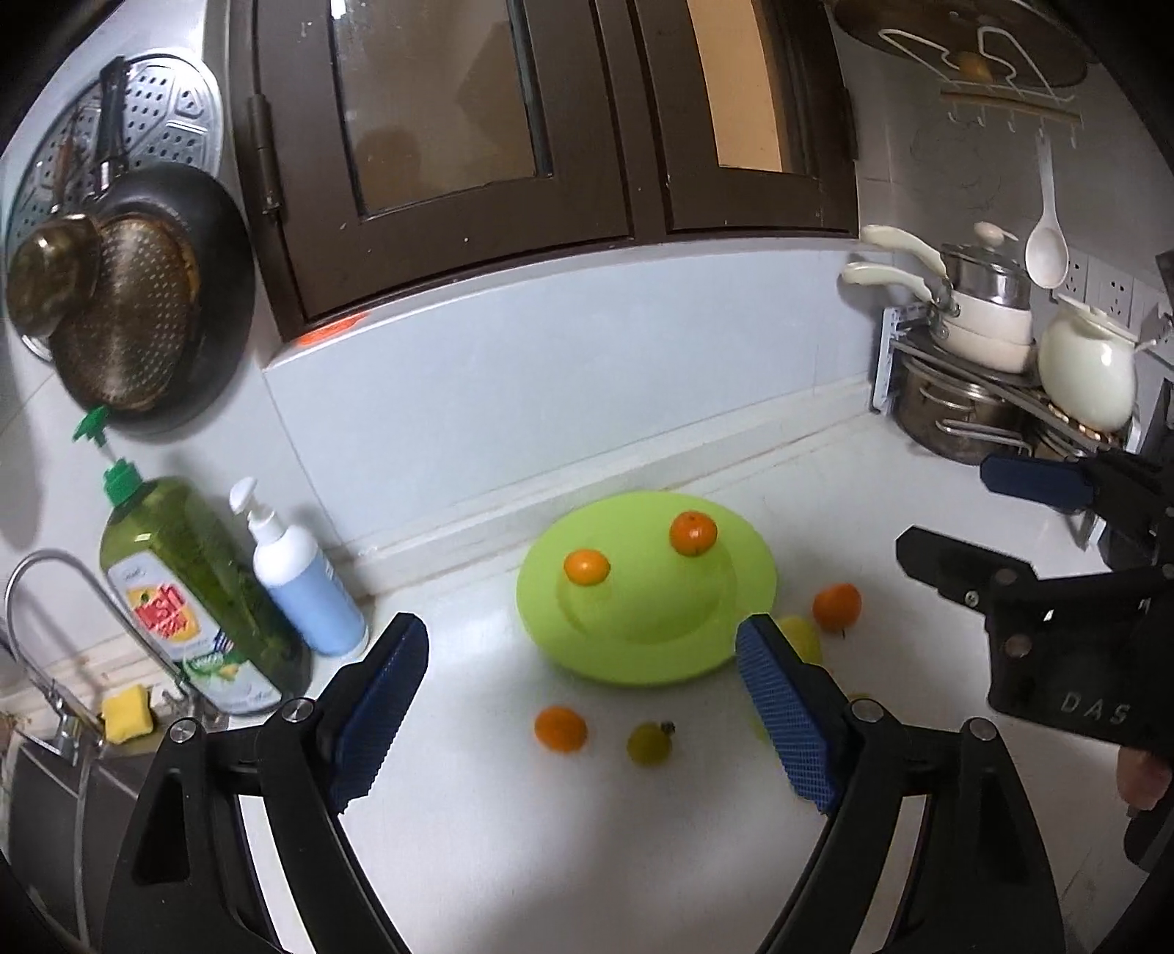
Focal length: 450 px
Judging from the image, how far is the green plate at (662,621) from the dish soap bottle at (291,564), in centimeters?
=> 29.3 centimeters
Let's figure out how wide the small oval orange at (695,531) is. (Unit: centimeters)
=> 4.3 centimeters
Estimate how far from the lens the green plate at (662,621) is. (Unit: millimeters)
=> 347 millimeters
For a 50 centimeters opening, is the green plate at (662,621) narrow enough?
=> yep
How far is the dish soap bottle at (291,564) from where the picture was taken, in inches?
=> 11.3 inches
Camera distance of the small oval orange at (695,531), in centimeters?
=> 38.2 centimeters
